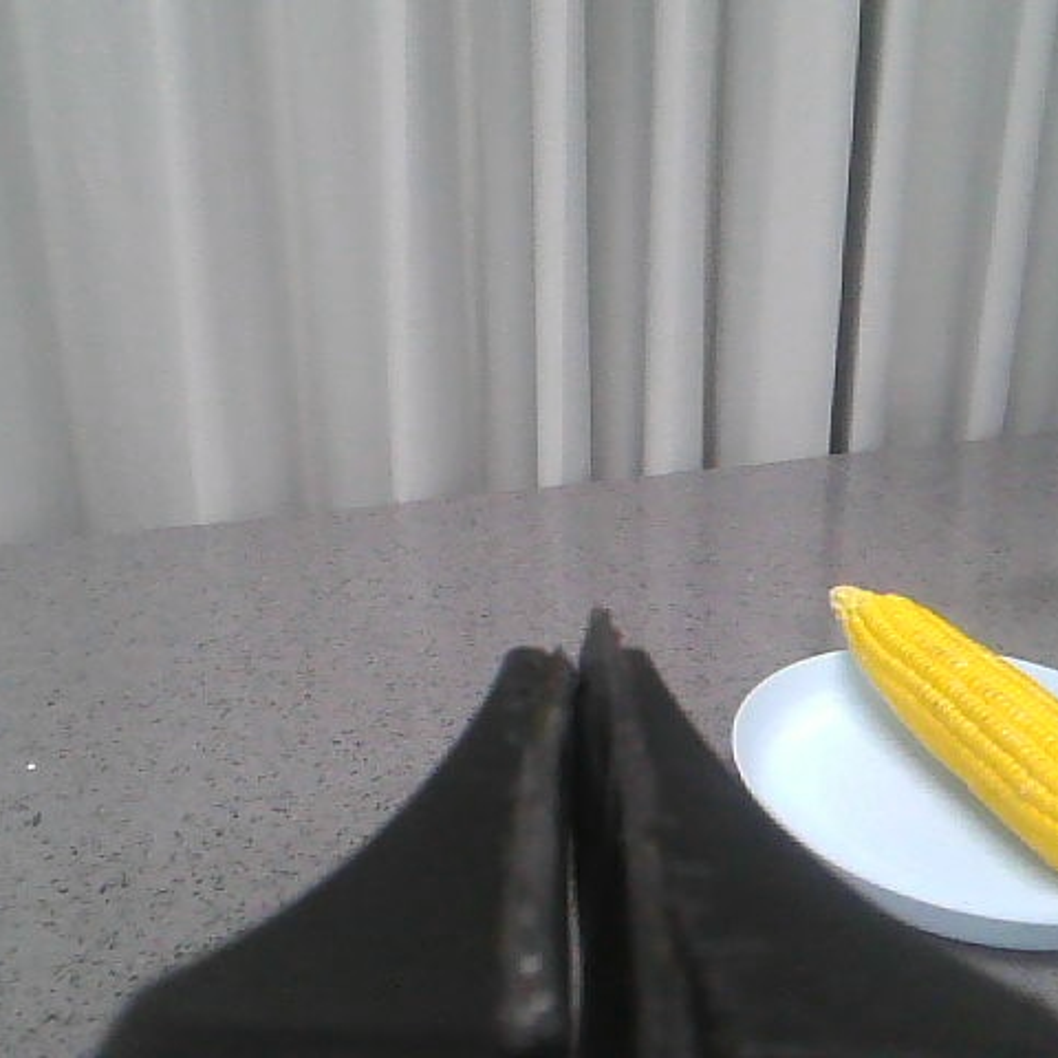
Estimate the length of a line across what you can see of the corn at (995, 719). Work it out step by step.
Actual span ≈ 4.7 cm
Opposite edges: (952, 769), (1031, 680)
Span in pixels = sqrt((1031 - 952)^2 + (769 - 680)^2) = 119 px
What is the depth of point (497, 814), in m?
0.08
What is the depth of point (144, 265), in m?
0.69
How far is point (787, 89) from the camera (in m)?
0.78
